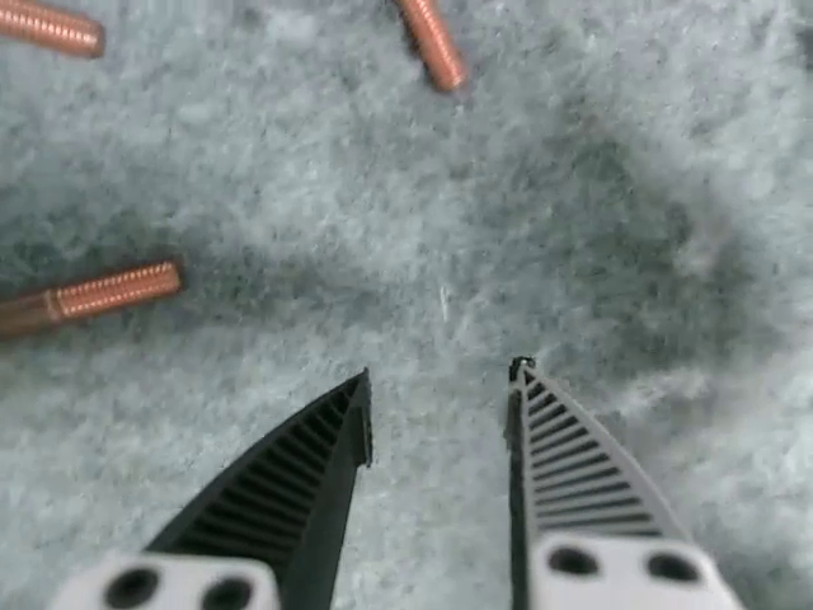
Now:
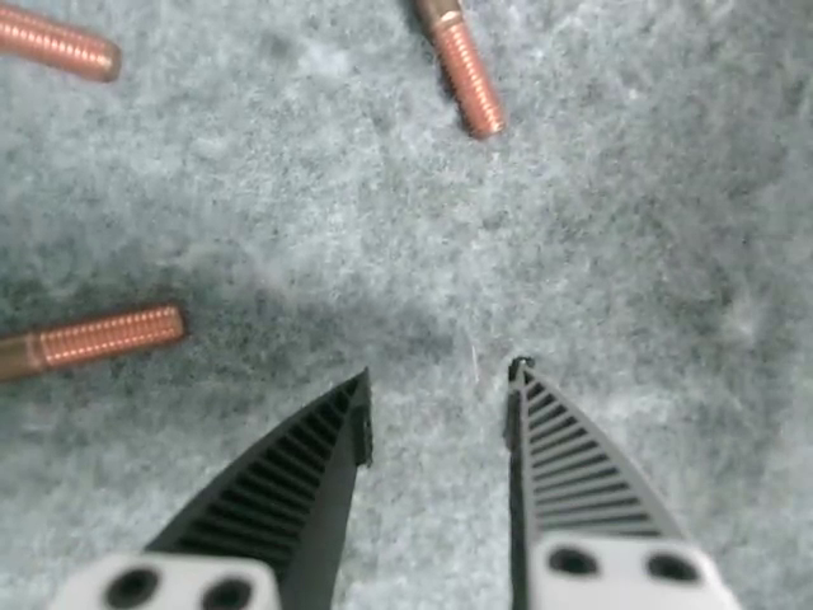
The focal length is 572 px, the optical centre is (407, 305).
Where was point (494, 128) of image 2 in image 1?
[458, 82]
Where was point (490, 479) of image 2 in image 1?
[461, 406]
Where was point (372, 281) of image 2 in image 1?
[348, 232]
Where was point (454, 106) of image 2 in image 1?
[418, 61]
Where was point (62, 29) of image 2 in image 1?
[50, 11]
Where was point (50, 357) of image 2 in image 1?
[67, 310]
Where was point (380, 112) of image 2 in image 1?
[348, 72]
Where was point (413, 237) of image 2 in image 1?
[384, 189]
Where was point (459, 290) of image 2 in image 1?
[428, 237]
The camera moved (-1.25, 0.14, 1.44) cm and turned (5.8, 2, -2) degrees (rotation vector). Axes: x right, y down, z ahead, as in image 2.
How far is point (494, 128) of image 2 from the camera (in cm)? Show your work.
Same point in image 1: (458, 82)
Lens distortion: small
With the camera's turn undone = (458, 82) rotated by (-5.8, -2, 2) degrees = (443, 148)
Shift in x = 443 - 494 = -51 px
Pixels from centre = 443 - 407 = 36 px
Depth = (focal length * move right - pixels from centre * move ahead) / shift = (572 * (-1.25) - 36 * 1.44) / (-51) = (-715 - 51.84) / (-51) = -766.84 / (-51) = 15.0 cm
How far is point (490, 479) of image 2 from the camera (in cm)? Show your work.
Same point in image 1: (461, 406)
Lens distortion: small
With the camera's turn undone = (461, 406) rotated by (-5.8, -2, 2) degrees = (437, 468)
Shift in x = 437 - 490 = -53 px
Pixels from centre = 437 - 407 = 30 px
Depth = (focal length * move right - pixels from centre * move ahead) / shift = (572 * (-1.25) - 30 * 1.44) / (-53) = (-715 - 43.2) / (-53) = -758.2 / (-53) = 14.3 cm
